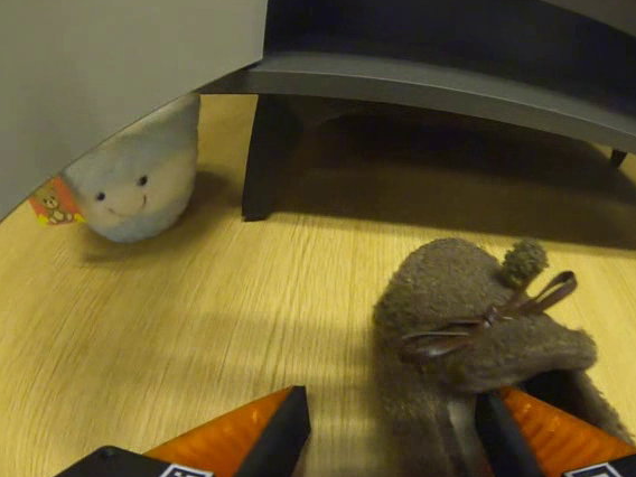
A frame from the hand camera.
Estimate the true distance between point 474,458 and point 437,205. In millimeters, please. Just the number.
226

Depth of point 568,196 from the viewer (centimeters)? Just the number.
30.7

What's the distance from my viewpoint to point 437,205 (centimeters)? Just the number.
29.1

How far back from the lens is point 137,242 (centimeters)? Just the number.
25.7

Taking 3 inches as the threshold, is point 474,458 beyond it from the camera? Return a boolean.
true

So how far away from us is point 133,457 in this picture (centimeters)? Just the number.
7.4

